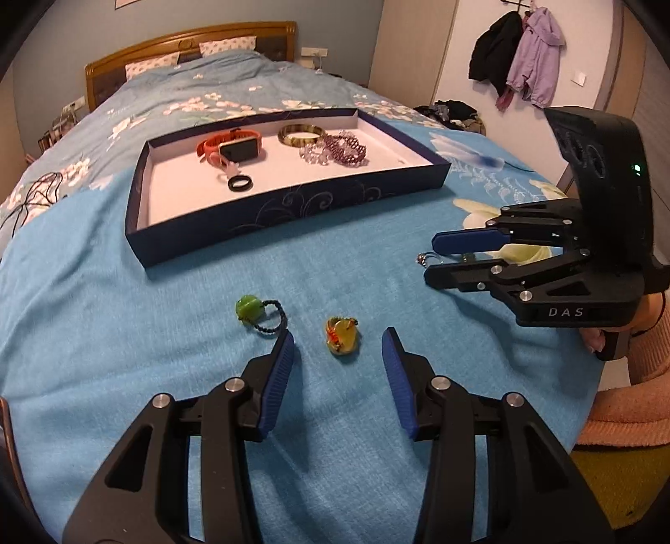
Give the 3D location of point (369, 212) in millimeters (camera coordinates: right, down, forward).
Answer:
(27, -48, 210)

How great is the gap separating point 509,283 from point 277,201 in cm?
15.3

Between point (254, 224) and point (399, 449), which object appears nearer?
point (399, 449)

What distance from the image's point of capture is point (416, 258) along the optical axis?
0.18m

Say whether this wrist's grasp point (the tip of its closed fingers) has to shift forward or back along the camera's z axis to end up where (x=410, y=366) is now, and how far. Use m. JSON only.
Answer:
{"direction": "back", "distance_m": 0.042}

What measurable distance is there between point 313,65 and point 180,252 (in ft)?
8.23

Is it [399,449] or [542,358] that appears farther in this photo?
[542,358]

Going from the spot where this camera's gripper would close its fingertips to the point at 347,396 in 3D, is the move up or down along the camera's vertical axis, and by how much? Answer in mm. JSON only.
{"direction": "down", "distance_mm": 26}

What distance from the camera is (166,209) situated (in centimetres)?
18.1

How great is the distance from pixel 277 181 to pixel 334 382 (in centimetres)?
18.0

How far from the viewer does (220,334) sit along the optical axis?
0.408 feet

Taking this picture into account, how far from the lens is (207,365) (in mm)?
112

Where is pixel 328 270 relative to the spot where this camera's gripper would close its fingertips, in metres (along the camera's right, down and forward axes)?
(-0.006, -0.034, 0.033)

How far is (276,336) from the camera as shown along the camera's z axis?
0.425ft

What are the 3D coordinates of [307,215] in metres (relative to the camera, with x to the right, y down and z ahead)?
(-0.023, -0.041, 0.193)

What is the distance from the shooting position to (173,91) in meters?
0.70

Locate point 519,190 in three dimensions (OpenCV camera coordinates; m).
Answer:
(0.283, -0.123, 0.315)

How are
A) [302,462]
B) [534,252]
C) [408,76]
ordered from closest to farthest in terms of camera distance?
[302,462], [534,252], [408,76]

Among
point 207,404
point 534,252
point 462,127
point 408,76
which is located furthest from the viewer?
point 408,76

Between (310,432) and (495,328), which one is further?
(495,328)

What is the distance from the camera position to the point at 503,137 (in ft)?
4.19

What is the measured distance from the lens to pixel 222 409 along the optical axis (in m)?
0.06

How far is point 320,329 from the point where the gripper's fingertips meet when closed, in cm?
1.1

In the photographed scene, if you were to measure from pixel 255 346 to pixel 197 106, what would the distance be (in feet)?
2.27

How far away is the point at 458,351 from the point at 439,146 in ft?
1.12

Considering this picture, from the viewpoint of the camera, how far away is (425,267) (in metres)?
0.18

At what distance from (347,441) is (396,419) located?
0.088 feet
